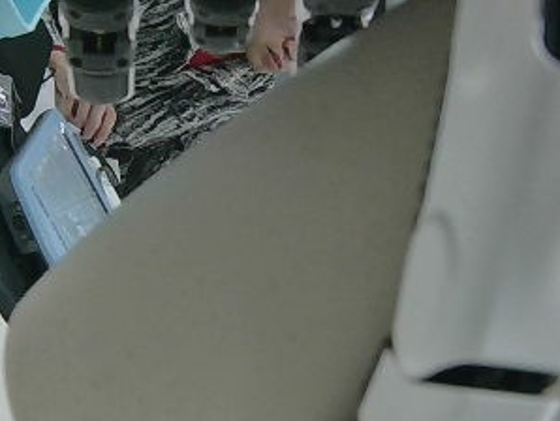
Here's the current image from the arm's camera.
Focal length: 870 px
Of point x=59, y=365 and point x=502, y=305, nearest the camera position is point x=502, y=305.
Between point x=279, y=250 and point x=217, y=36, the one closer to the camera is point x=279, y=250.
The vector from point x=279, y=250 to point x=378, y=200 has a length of 1.4 centimeters.
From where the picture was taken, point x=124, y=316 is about 11.3 centimeters away.
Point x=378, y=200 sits 10.4 centimeters from the camera.
